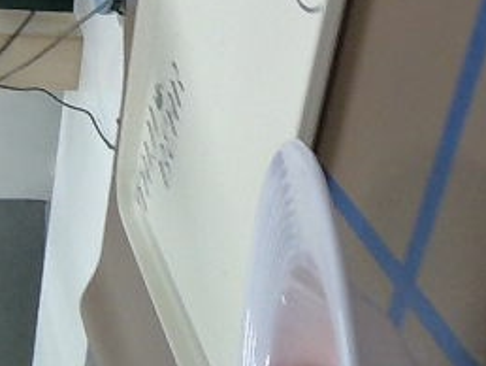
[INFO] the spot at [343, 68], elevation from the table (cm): 0.0
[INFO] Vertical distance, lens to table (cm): 18.6
